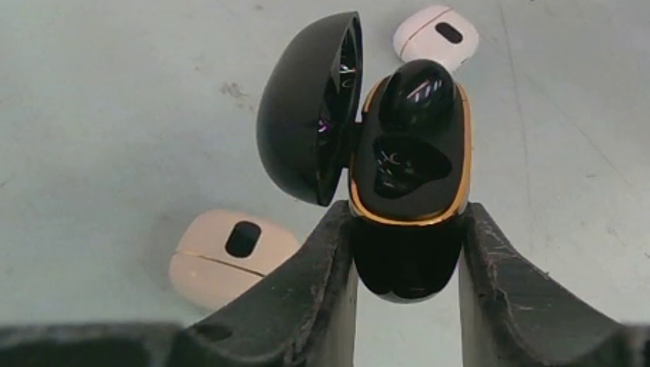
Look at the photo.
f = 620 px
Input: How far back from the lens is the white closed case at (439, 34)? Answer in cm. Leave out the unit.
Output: 36.8
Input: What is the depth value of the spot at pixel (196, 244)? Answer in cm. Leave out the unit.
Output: 27.8
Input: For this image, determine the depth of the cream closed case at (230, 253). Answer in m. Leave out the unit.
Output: 0.275
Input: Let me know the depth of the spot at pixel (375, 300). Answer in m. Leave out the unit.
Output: 0.296
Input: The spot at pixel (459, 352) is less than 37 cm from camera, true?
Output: yes
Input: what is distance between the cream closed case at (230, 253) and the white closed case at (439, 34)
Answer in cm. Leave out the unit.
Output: 18.7
